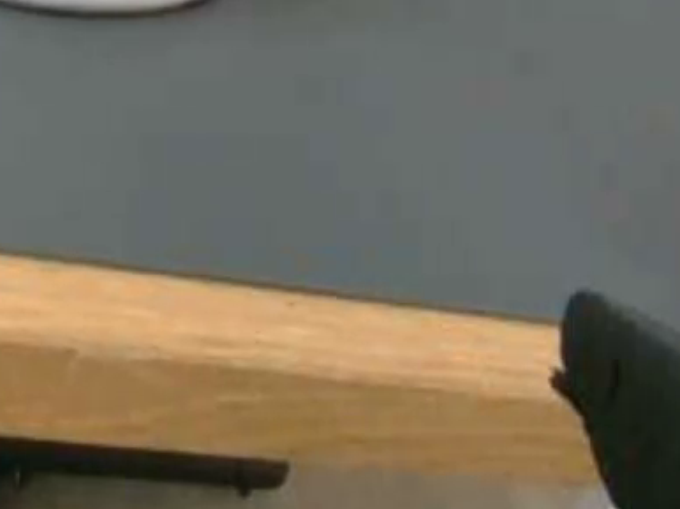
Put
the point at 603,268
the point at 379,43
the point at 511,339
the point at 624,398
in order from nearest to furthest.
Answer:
1. the point at 624,398
2. the point at 511,339
3. the point at 603,268
4. the point at 379,43

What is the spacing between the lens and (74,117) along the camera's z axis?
10.18 inches

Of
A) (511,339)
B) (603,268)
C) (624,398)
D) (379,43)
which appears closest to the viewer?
(624,398)

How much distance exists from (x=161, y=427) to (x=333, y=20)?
0.695ft

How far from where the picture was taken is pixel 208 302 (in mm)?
219

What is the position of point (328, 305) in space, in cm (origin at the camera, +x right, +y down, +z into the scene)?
(-0.4, 1.0, 23.6)

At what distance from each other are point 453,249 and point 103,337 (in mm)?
119

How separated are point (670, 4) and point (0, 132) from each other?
0.44m

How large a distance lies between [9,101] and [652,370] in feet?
0.66

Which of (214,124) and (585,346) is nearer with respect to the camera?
(585,346)

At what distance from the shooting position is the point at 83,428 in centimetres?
19.9

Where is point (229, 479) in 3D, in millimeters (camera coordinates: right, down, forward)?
(-173, 265, 1327)

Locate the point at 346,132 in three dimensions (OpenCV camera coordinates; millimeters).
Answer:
(1, -32, 309)

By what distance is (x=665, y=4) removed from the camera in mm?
560

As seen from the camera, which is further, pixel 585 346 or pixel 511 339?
pixel 511 339

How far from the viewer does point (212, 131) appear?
0.28 meters

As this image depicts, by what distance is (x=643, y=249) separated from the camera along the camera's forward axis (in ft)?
1.03

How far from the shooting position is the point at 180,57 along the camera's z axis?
1.025ft

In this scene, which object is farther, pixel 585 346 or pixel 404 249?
pixel 404 249

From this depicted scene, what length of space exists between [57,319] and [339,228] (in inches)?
3.77

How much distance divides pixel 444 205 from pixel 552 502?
4.445 ft

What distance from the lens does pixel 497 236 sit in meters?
0.29

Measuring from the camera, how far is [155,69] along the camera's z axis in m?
0.30
